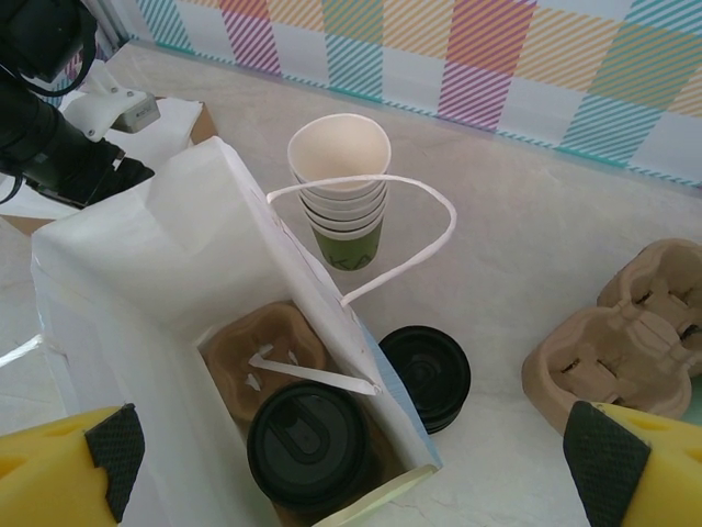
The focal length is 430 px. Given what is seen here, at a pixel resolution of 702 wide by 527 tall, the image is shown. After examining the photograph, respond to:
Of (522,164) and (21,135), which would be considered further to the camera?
(522,164)

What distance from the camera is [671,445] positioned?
70mm

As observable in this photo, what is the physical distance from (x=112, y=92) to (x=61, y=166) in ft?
0.32

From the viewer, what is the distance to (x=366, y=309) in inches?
18.98

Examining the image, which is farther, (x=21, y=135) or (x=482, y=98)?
(x=482, y=98)

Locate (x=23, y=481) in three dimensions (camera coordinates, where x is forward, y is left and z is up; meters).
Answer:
(0.063, 0.047, -0.032)

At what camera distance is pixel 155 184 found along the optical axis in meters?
0.24

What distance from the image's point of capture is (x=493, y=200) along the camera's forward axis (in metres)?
0.54

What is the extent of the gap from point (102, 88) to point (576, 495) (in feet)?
1.88

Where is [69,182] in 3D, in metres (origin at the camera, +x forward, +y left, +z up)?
(0.364, 0.235, 0.070)

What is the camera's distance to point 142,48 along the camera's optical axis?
2.438 feet

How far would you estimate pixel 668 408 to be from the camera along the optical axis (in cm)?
33.2

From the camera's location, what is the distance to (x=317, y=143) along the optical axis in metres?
0.39

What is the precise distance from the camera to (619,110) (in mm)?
514

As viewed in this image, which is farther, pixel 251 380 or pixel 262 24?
pixel 262 24

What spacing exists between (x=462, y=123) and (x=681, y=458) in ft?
2.03

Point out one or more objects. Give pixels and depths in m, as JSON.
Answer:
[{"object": "brown pulp carrier", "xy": [258, 346], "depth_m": 0.458}, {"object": "open white paper bag", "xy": [144, 265], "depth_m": 0.290}, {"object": "takeout coffee", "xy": [308, 445], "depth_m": 0.300}]

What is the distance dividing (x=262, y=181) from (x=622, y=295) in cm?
43.2
